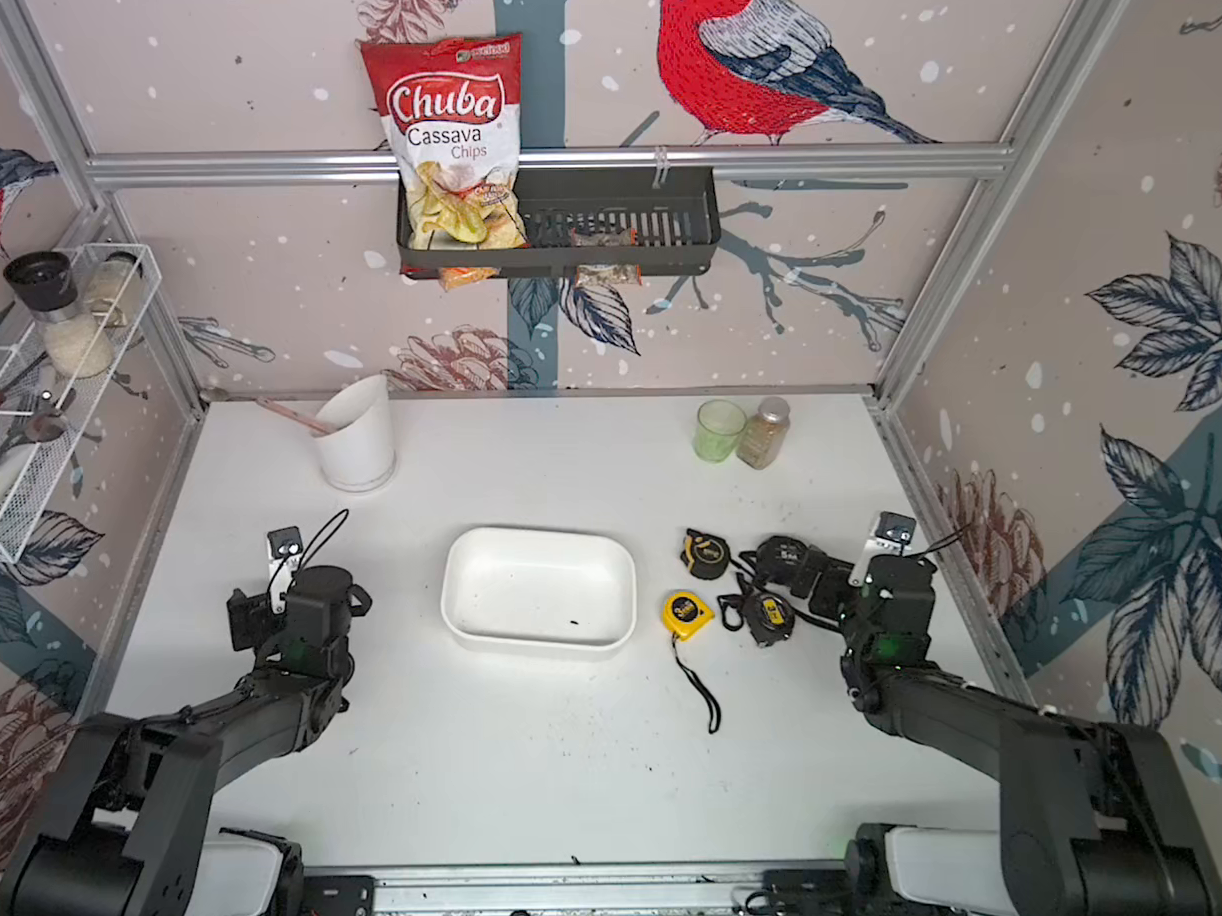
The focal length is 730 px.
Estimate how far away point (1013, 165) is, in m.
0.940
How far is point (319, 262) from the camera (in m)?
1.098
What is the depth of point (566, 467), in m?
1.138
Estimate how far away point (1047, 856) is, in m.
0.437
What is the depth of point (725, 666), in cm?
91.8
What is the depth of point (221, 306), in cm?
114.6
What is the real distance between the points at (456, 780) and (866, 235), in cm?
95.9
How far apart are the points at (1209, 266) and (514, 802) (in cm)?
89.0
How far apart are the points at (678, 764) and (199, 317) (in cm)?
95.7
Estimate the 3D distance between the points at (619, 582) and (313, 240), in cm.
66.5
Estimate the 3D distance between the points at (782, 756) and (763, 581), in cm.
22.9
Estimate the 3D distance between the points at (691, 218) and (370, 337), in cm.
54.4
